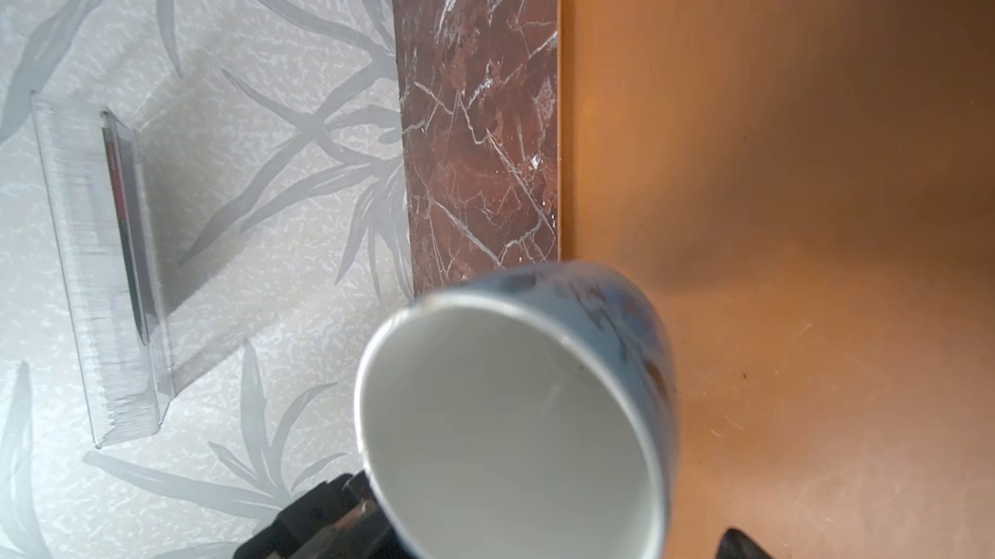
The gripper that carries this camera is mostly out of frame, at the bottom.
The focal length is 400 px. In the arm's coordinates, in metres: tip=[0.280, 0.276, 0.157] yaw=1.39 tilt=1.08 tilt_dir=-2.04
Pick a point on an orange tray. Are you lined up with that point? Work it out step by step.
Orange tray: pixel (836, 132)
Spot straight below the gripper: (823, 409)
Offset right in the image ≈ -0.009 m, after correcting for the viewing angle (in raw pixels, the point is right of the landing spot)
Offset up in the image ≈ 0.100 m
Image right, in the arm's axes = (cos(yaw), sin(yaw)) = (cos(1.39), sin(1.39)) = (0.180, 0.984)
Image up, in the arm's axes = (-sin(yaw), cos(yaw)) = (-0.984, 0.180)
Move = offset right × image right + offset up × image up = -0.009 × (0.180, 0.984) + 0.100 × (-0.984, 0.180) = (-0.100, 0.009) m
Goal = tip + move = (0.280, 0.276) + (-0.100, 0.009) = (0.180, 0.285) m
Distance to move = √((-0.100)² + 0.009²) = 0.100 m
Lined up (within 0.02 m)? 0.100 ≥ 0.02, so no
